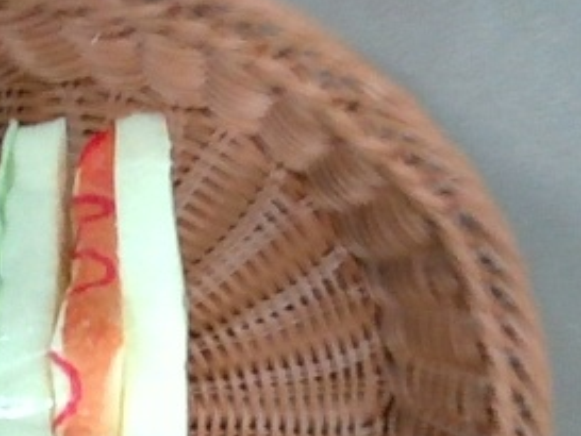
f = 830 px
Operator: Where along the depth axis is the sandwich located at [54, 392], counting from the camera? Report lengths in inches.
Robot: The range from the camera to the sandwich located at [54, 392] is 5.5 inches.
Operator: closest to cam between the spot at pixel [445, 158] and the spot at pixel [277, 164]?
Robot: Of the two, the spot at pixel [445, 158] and the spot at pixel [277, 164], the one nearest the camera is the spot at pixel [445, 158].
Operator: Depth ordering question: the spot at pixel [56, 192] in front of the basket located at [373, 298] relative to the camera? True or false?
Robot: True
